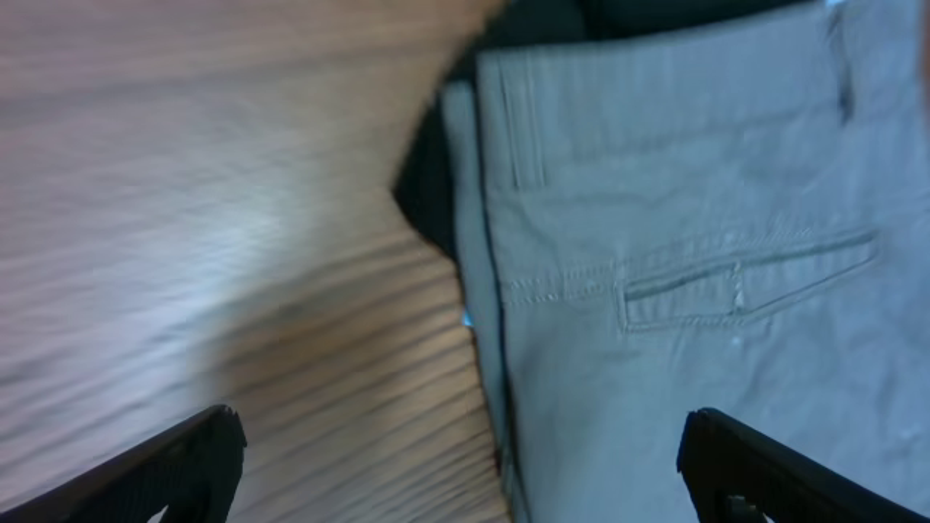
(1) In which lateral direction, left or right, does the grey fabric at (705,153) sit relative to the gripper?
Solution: Going by the photo, right.
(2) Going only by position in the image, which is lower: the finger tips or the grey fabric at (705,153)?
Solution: In the image, the finger tips appear lower than the grey fabric at (705,153).
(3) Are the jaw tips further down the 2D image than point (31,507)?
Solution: No.
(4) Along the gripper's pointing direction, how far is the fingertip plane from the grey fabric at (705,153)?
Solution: Looks like 12.9 centimetres.
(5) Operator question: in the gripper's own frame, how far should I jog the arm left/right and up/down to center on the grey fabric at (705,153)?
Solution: You'd move 10.3 centimetres right and 2.9 centimetres up.
